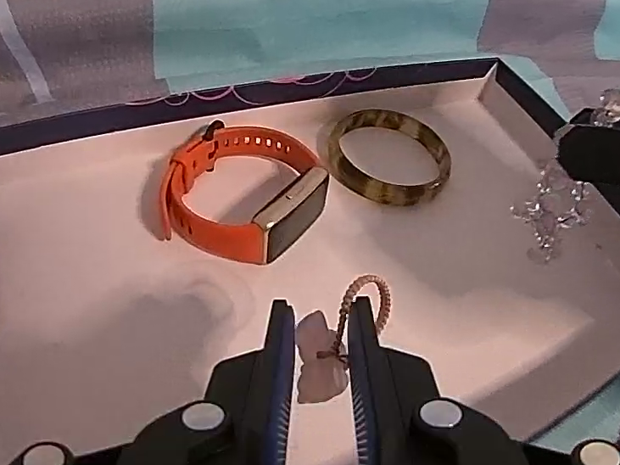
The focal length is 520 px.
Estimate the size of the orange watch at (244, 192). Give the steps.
Physical span ≈ 6.5 cm
Endpoints: (167, 170), (320, 214)
Span in pixels = √((320 − 167)² + (214 − 170)²) = 159 px
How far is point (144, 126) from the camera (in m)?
0.223
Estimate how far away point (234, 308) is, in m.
0.187
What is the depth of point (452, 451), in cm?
7.0
